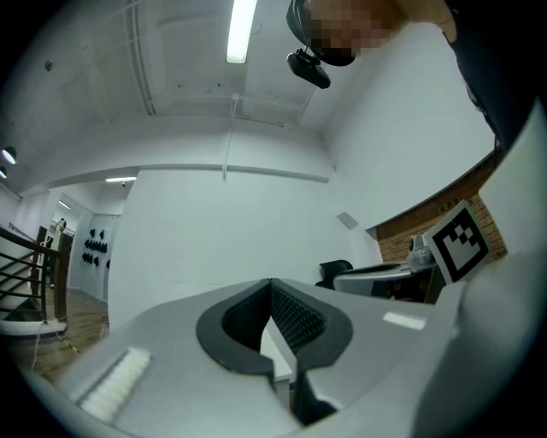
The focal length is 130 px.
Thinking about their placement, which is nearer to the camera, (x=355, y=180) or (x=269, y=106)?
(x=355, y=180)

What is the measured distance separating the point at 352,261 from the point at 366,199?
0.673 m

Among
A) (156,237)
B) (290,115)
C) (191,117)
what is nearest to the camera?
(156,237)

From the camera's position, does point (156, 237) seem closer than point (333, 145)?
Yes

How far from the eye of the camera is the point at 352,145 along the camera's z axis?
137.3 cm

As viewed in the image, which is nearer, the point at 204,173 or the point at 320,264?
the point at 320,264

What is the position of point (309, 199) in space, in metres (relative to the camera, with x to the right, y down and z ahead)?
(0.420, -0.189, 1.391)

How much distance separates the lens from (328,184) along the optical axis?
1590mm

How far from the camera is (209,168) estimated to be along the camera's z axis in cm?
126.0

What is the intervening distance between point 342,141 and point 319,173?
2.075 ft

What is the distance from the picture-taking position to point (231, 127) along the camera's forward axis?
1557mm

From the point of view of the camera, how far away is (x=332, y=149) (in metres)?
1.731

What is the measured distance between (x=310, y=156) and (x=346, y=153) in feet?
1.598

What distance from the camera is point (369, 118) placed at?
42.66 inches

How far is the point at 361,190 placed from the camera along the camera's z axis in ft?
4.126

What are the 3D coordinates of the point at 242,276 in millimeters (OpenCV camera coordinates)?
(-224, 456, 918)

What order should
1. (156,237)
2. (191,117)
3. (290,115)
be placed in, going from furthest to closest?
(290,115) → (191,117) → (156,237)

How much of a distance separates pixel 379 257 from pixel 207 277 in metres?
1.625

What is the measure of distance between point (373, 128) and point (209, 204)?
1924 mm

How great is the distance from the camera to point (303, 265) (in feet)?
3.496

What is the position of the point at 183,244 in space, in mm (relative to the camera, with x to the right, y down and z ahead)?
(-707, 220, 906)

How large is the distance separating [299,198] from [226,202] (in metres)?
0.753

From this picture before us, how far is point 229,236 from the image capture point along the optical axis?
1026 mm
